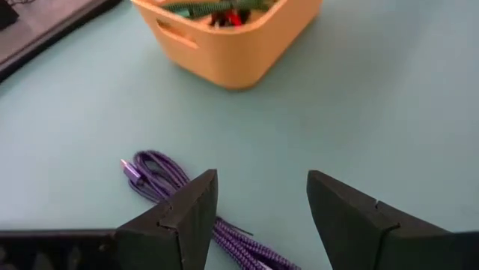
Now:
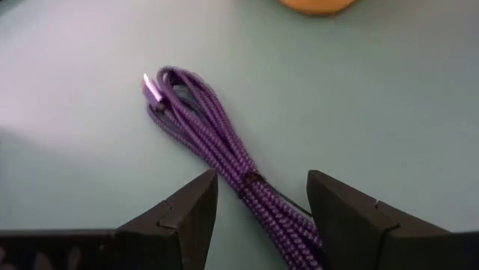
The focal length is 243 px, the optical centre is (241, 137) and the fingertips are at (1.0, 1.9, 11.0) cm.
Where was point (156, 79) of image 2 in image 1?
[133, 162]
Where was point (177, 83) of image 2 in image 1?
[147, 160]
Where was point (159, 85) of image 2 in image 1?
[135, 166]
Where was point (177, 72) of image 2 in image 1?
[147, 154]
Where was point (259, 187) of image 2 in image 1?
[220, 227]
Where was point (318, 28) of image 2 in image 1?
[242, 99]
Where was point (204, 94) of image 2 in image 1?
[170, 165]
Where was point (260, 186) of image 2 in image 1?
[219, 223]
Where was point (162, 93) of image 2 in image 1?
[138, 171]
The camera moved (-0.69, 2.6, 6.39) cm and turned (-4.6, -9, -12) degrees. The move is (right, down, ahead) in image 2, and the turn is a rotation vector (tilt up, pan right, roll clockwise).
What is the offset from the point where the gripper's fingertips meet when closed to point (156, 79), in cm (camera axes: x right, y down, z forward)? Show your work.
Same point in image 1: (133, 162)
Lens distortion: small
Without the rotation = (133, 162) rotated by (4.6, 9, 12) degrees = (175, 124)
Disparity in y = 124 − 79 = 45 px
Pixels from centre = 124 − 137 = -13 px
Depth = (focal length × move down − pixels from centre × move ahead) ÷ disparity = (243 × 2.6 − (-13) × 6.39) ÷ 45 = (631.8 − (-83.07)) ÷ 45 = 714.87 ÷ 45 = 15.9 cm
Right of the camera = (x − centre x) × depth ÷ focal length = (156 − 241) × 15.9 ÷ 243 = -5.6 cm
Down from the camera = (y − centre y) × depth ÷ focal length = (79 − 137) × 15.9 ÷ 243 = -3.8 cm
Offset = (right, down, depth) − fingertips = (-5.6, -3.8, 15.9) − (1.0, 1.9, 11.0) = (-6.6, -5.7, 4.9) cm
Would closing now pinch that exact spot? no
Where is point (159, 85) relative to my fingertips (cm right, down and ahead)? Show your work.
Same point in image 1: (135, 166)
Lens distortion: small
Without the rotation = (135, 166) rotated by (4.6, 9, 12) degrees = (176, 128)
Disparity in y = 128 − 85 = 43 px
Pixels from centre = 128 − 137 = -9 px
Depth = (focal length × move down − pixels from centre × move ahead) ÷ disparity = (243 × 2.6 − (-9) × 6.39) ÷ 43 = (631.8 − (-57.51)) ÷ 43 = 689.31 ÷ 43 = 16.0 cm
Right of the camera = (x − centre x) × depth ÷ focal length = (159 − 241) × 16.0 ÷ 243 = -5.4 cm
Down from the camera = (y − centre y) × depth ÷ focal length = (85 − 137) × 16.0 ÷ 243 = -3.4 cm
Offset = (right, down, depth) − fingertips = (-5.4, -3.4, 16.0) − (1.0, 1.9, 11.0) = (-6.4, -5.3, 5.0) cm
Would closing now pinch that exact spot? no
